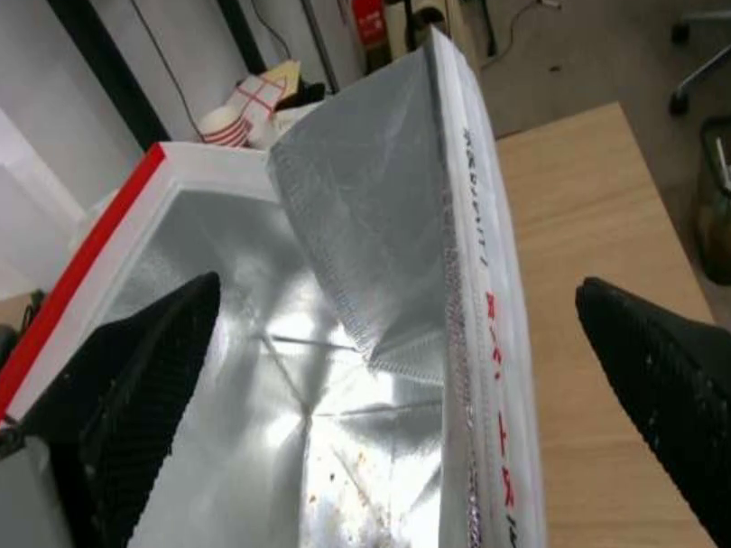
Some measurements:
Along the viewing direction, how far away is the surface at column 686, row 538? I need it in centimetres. 33.0 cm
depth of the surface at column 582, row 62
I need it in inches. 74.9 in
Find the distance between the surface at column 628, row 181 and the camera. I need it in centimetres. 52.3 cm
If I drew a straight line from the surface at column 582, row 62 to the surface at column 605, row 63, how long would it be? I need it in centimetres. 9.1 cm
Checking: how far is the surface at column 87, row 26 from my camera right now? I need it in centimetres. 72.2 cm
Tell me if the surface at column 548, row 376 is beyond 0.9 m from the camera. no
